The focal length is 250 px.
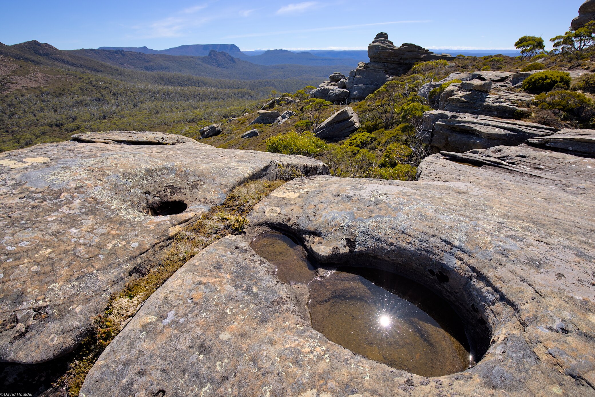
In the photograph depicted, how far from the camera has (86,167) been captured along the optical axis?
7602mm

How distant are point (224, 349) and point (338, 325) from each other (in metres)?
2.24

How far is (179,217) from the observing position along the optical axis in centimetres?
691

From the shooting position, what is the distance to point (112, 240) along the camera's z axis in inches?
224

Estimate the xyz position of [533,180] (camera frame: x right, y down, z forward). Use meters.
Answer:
(9.27, -0.71, 9.65)

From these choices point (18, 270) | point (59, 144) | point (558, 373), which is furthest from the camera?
point (59, 144)

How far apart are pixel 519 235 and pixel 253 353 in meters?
5.85

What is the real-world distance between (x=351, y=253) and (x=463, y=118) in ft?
56.5

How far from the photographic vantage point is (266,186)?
923cm

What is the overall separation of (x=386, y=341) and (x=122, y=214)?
6.93 meters

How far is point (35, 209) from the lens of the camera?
584 cm

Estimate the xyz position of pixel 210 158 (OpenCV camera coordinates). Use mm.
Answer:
(-3574, -1655, 10094)

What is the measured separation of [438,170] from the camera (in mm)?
10508

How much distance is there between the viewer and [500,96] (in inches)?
758

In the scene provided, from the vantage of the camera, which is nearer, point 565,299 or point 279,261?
point 565,299

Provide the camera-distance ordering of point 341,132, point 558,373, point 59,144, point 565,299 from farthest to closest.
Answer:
point 341,132 > point 59,144 > point 565,299 > point 558,373

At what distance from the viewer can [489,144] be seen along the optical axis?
15469 mm

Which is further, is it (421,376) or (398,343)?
(398,343)

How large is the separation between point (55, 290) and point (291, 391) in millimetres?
4610

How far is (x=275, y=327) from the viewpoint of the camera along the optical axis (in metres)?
4.25

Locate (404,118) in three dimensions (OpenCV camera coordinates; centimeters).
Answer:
(1366, -1012, 3130)

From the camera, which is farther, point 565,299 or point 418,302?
point 418,302

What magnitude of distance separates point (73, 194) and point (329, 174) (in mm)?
11408
